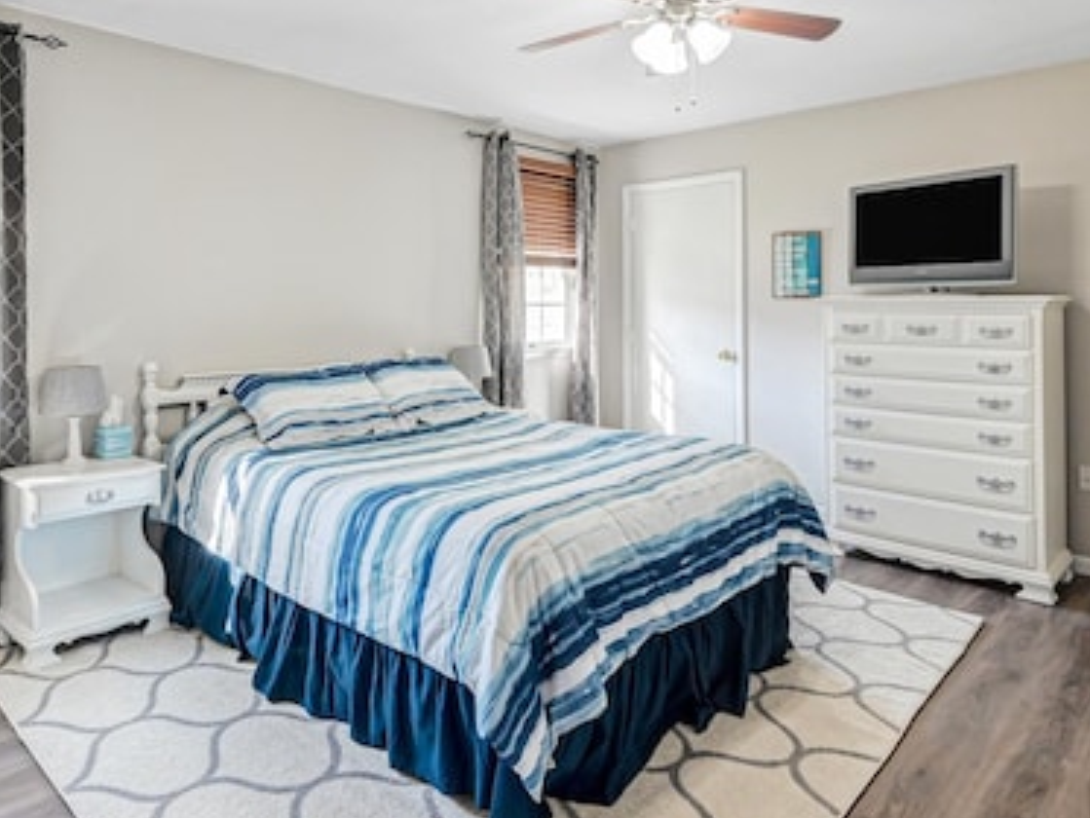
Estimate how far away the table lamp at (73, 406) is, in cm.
304.9
